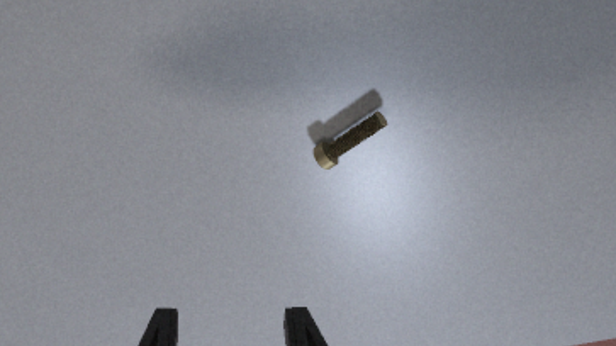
From the camera's viewpoint, is point 39,173 closer in than point 420,323? (yes/no) Answer: Yes
From the camera's viewpoint, is point 302,241 closer in than point 170,80? (yes/no) Answer: No
what is distance of the bolt at pixel 347,141 to the camera Answer: 210 mm
From the camera, how far is point 476,89? Answer: 208 mm
distance from camera to point 61,178? Answer: 220 mm
At what distance from the camera does point 599,133 appear? Answer: 227 mm
Tell me the distance between point 39,173 and the bolt at pixel 347,141. Answer: 112 mm
